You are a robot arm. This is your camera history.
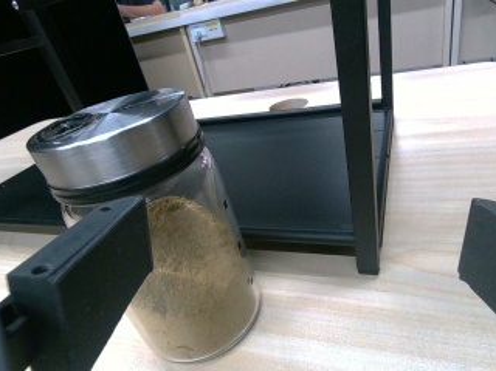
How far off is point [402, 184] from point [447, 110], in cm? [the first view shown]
11 centimetres.
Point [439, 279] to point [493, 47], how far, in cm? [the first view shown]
129 centimetres.
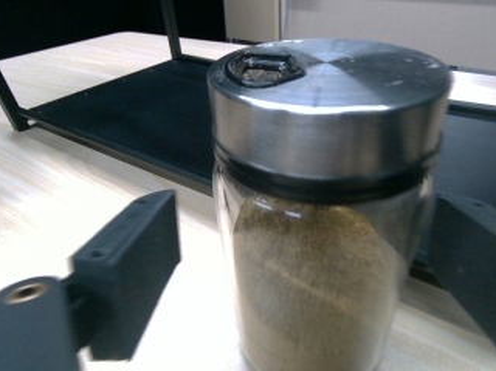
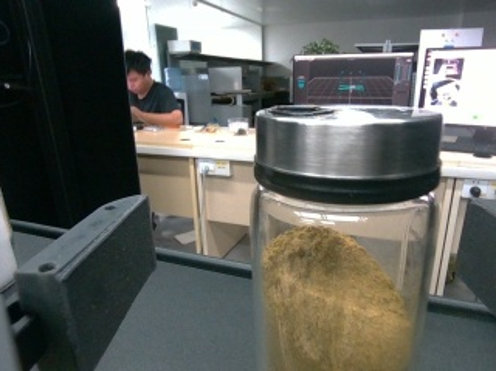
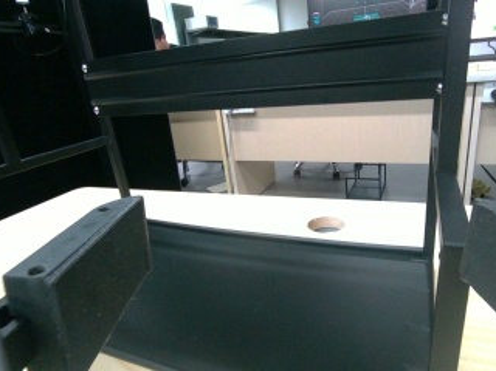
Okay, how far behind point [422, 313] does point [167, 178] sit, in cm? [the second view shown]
8 centimetres.
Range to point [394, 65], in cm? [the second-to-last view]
175 centimetres.
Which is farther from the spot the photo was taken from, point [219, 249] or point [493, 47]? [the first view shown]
Point [493, 47].
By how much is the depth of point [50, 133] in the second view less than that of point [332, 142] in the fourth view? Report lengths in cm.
109 centimetres.
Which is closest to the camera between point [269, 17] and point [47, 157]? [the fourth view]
Point [47, 157].
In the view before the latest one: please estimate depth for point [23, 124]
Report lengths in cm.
127 centimetres.
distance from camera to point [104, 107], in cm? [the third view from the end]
27 centimetres.
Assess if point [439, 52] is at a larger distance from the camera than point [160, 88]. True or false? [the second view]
True.
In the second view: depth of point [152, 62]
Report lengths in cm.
39 centimetres.
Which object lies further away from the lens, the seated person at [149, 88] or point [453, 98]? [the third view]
The seated person at [149, 88].
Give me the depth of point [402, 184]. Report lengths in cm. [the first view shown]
17 centimetres.
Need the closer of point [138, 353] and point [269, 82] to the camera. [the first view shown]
Point [138, 353].
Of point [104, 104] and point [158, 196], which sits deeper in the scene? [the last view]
Point [158, 196].
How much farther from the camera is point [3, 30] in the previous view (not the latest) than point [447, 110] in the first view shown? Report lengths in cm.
93 centimetres.
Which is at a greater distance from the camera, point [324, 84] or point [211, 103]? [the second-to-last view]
Point [211, 103].
